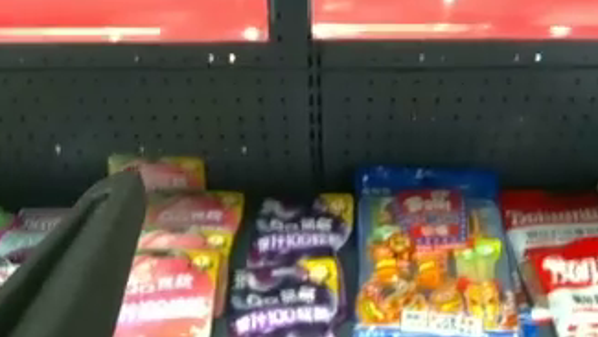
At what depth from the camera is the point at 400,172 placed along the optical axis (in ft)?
2.26

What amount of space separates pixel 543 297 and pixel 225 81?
0.39 m

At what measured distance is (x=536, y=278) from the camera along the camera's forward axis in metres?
0.58

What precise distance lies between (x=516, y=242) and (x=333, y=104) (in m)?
0.25

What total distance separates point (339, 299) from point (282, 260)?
0.257 ft

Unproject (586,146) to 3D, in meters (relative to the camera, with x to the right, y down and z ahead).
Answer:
(0.342, -0.025, 0.686)

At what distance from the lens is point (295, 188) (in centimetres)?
73.1

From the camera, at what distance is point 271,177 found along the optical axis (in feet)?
2.37

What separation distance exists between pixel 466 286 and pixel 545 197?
0.681ft

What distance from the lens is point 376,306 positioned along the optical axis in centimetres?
55.6

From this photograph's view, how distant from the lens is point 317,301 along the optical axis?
587 millimetres

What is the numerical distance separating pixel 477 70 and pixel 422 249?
197mm

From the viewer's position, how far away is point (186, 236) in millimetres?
643

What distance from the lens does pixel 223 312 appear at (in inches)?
23.35

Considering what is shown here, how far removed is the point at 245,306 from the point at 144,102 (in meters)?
0.25

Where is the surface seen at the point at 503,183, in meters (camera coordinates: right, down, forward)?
(0.255, 0.020, 0.720)

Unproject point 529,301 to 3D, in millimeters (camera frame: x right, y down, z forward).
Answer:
(235, 135, 577)

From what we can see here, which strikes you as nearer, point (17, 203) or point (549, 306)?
point (549, 306)

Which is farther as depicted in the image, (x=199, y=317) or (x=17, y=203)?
(x=17, y=203)

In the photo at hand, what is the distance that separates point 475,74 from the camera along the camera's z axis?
626mm
